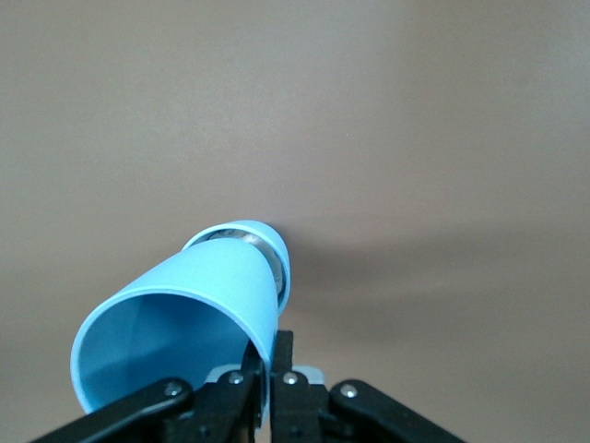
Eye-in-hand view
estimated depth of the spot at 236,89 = 32.4 centimetres
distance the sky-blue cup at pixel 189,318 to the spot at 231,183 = 15.3 centimetres
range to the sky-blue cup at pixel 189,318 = 21.6 centimetres
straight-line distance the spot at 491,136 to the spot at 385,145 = 9.6 centimetres
